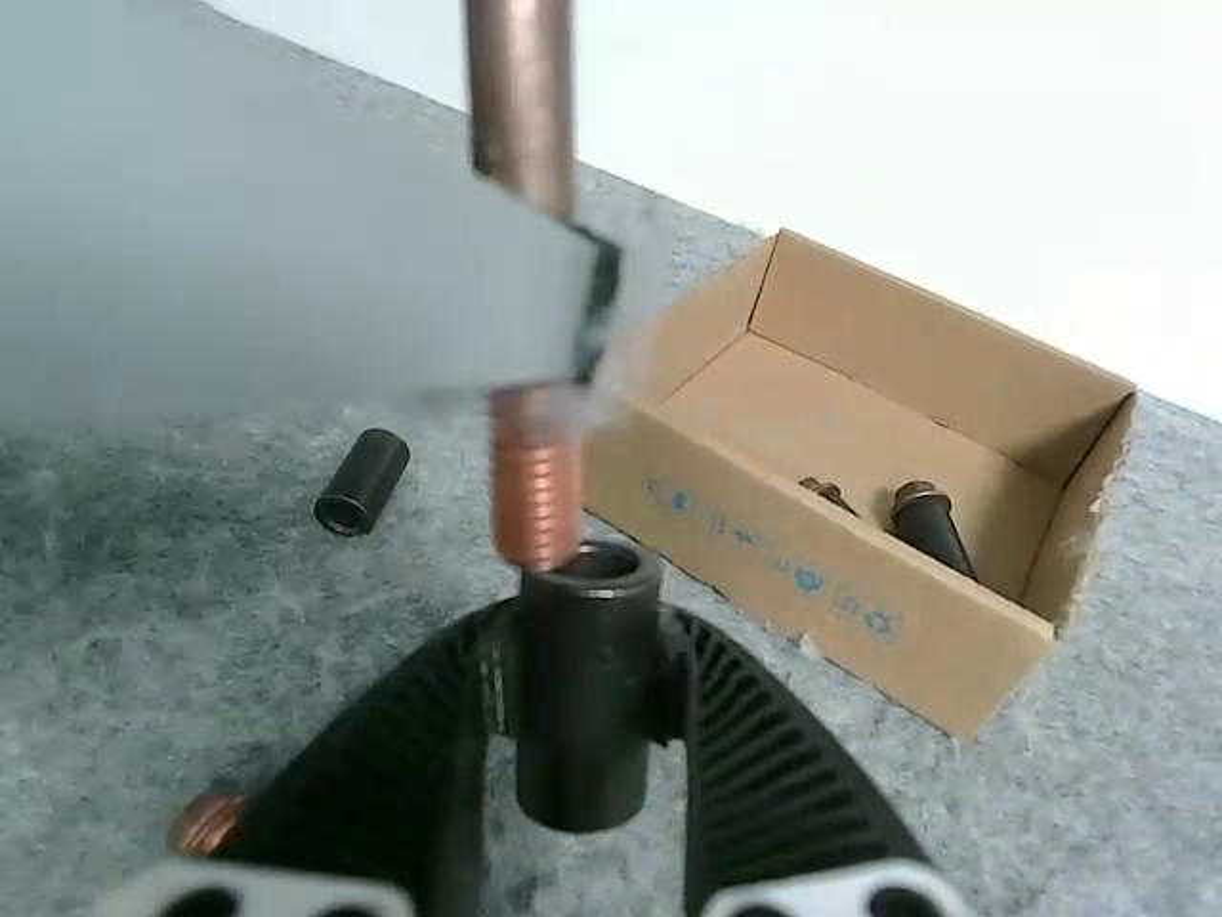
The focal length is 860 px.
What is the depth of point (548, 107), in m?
0.076
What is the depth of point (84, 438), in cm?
26.9
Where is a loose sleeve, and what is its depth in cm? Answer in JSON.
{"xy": [359, 484], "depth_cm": 25.6}
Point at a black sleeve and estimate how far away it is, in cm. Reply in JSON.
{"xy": [583, 709], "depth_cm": 11.0}
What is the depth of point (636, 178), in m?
0.489
